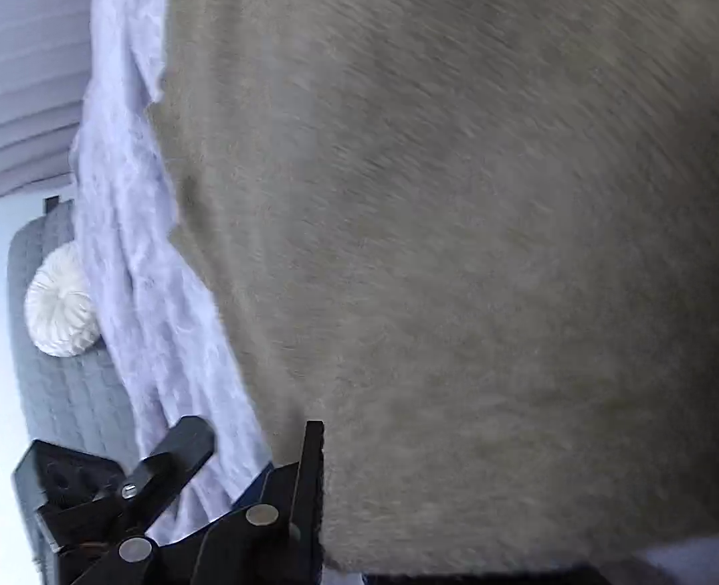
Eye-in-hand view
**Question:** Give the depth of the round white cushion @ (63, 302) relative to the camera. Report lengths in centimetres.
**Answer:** Roughly 90.0 centimetres

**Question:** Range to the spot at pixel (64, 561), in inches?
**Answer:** Roughly 4.6 inches

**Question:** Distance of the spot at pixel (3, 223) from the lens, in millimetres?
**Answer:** Roughly 1310 millimetres

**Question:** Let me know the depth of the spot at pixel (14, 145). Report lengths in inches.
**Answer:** Roughly 49.2 inches

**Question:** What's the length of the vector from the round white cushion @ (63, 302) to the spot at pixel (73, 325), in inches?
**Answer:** Roughly 3.5 inches

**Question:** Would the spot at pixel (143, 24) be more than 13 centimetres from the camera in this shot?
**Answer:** Yes

